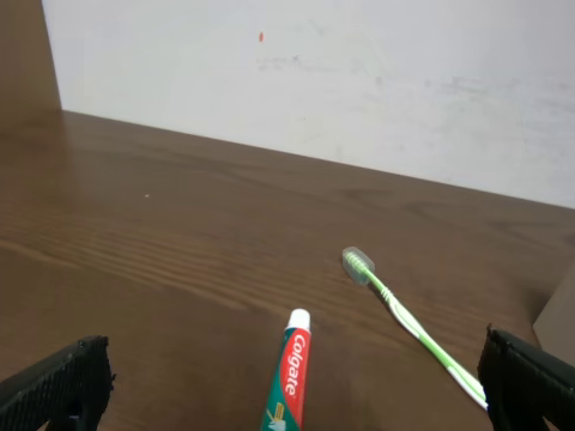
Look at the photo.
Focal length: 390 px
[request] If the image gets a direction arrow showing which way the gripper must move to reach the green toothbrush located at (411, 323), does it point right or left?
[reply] Right
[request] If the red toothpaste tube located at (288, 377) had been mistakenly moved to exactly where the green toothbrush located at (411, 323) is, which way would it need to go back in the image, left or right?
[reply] Left
